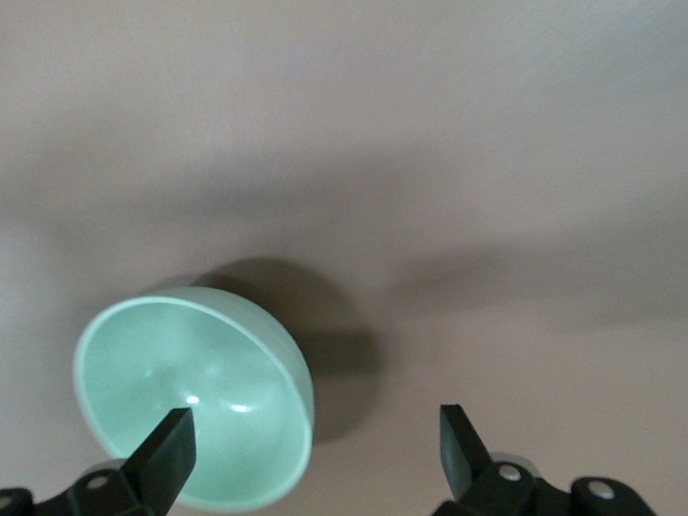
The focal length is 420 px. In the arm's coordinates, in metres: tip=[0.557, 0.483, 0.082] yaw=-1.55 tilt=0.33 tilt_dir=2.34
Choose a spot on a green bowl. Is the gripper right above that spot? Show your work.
Green bowl: at (199, 348)
Spot straight below the gripper: (361, 317)
Gap right in the image ≈ -0.097 m
Gap up in the image ≈ -0.023 m
Image right, in the arm's axes = (cos(yaw), sin(yaw)) = (cos(-1.55), sin(-1.55)) = (0.021, -1.000)
Image up, in the arm's axes = (-sin(yaw), cos(yaw)) = (1.000, 0.021)
Move = gap right × image right + gap up × image up = -0.097 × (0.021, -1.000) + (-0.023) × (1.000, 0.021) = (-0.025, 0.097) m
Target = tip + move = (0.557, 0.483) + (-0.025, 0.097) = (0.532, 0.580) m
Distance to move = √((-0.025)² + 0.097²) = 0.100 m
Lined up (within 0.02 m)? 0.100 ≥ 0.02, so no
